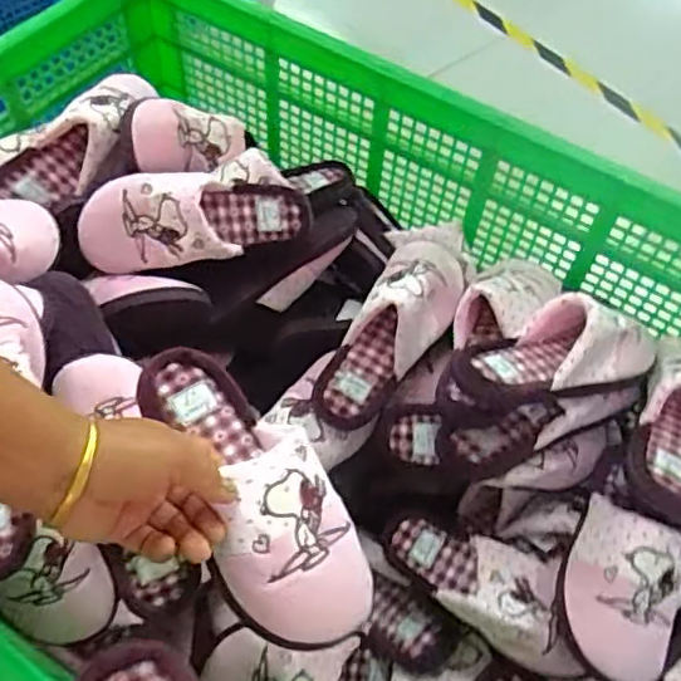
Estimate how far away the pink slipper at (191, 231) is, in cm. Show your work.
Opposite edges: (77, 234), (307, 203)
Actual size across the view ≈ 24.8 cm
Size in pixels = √((307 - 77)² + (234 - 203)²) = 232 px
Focal length ≈ 710 px
Distance from the camera = focal length × actual size / size in pixels = 710 × 24.8 / 232 = 75.9 cm
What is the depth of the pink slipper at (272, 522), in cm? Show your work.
Opposite edges: (191, 349), (331, 645)
Actual size across the view ≈ 23.7 cm
Size in pixels = √((331 - 191)² + (645 - 349)²) = 327 px
Distance from the camera = focal length × actual size / size in pixels = 710 × 23.7 / 327 = 51.5 cm
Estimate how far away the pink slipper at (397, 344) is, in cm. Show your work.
Opposite edges: (448, 247), (336, 430)
Actual size across the view ≈ 23.8 cm
Size in pixels = √((448 - 336)² + (430 - 247)²) = 215 px
Distance from the camera = focal length × actual size / size in pixels = 710 × 23.8 / 215 = 78.6 cm
